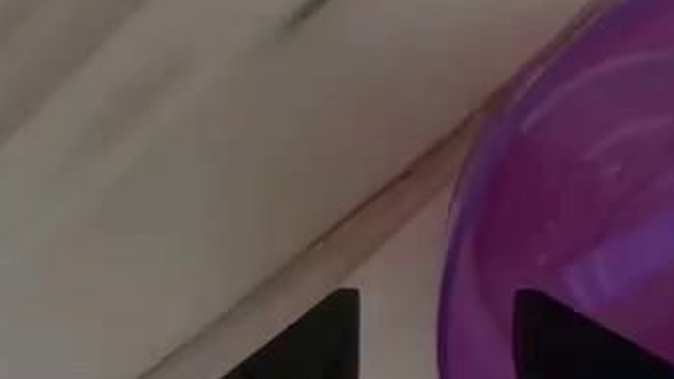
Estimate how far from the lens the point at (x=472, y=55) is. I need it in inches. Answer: Around 5.1 in.
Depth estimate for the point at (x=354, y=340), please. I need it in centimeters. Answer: Somewhere near 9.2 cm.
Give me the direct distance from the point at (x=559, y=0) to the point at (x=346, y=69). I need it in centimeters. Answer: Looks like 4.6 cm.
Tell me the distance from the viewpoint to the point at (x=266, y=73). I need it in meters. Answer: About 0.130 m.
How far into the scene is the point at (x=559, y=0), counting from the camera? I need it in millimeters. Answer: The depth is 129 mm.
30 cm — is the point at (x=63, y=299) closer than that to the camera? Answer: Yes
